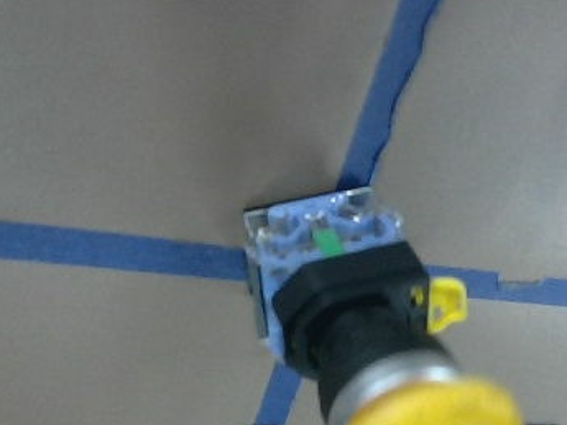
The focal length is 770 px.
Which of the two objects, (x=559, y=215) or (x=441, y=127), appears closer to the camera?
(x=441, y=127)

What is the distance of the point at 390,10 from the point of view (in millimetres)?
169

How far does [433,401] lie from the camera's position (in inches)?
4.90

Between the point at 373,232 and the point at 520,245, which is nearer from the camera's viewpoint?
the point at 373,232

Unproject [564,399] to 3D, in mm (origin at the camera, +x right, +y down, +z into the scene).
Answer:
(97, 65, 256)

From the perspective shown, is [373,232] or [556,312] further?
[556,312]

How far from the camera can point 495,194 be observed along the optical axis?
202 millimetres

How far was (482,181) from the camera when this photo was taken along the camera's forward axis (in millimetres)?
198

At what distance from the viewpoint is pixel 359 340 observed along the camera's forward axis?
14.3 centimetres

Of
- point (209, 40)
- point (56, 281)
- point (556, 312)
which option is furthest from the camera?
point (556, 312)

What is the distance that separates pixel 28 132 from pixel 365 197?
0.253 ft

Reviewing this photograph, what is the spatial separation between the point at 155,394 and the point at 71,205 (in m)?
0.063

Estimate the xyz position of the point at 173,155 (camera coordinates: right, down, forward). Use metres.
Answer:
(-0.024, -0.013, 0.175)

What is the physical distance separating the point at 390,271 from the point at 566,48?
7.3 centimetres

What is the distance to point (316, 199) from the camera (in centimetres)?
18.4

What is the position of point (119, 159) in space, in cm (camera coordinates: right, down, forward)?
(-3.6, -1.1, 17.3)

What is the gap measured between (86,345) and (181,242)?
38mm

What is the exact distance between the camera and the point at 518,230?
21.1cm

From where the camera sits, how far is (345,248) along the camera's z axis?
0.168m

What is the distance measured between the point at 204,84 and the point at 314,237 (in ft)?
0.133

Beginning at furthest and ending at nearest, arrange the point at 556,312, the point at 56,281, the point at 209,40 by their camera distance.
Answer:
the point at 556,312, the point at 56,281, the point at 209,40

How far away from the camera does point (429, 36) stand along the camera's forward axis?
174mm

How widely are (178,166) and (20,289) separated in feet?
0.156
